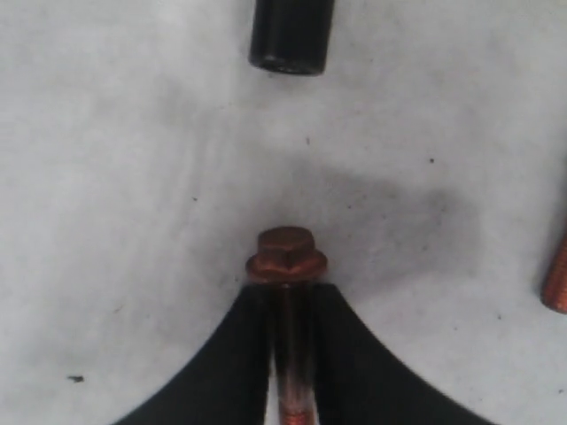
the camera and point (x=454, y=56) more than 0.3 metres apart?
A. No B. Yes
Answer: A. No
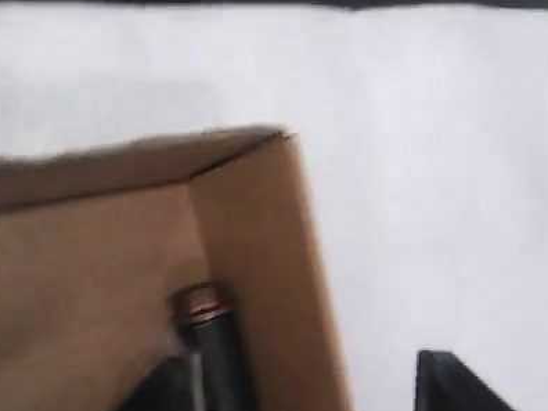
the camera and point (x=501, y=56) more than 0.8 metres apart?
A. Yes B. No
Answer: B. No
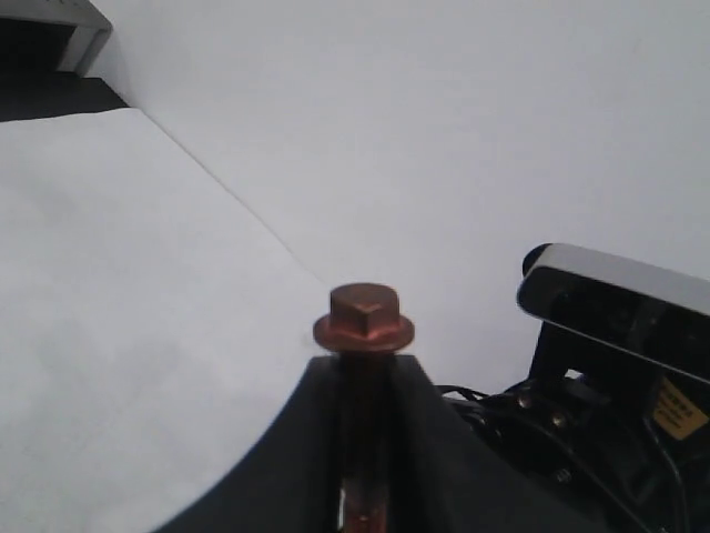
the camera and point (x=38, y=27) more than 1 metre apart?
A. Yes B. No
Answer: B. No
